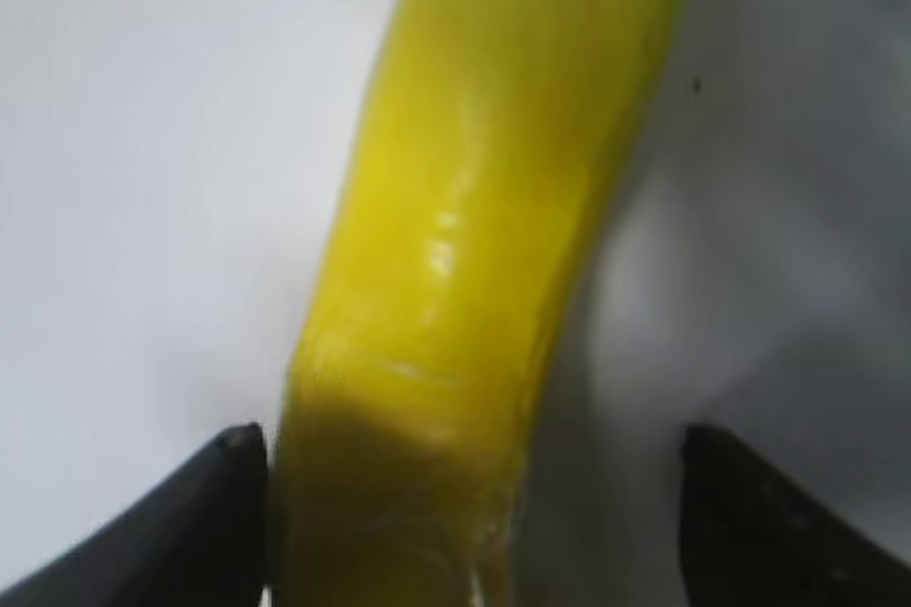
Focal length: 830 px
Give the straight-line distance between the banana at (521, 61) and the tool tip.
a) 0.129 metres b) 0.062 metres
b
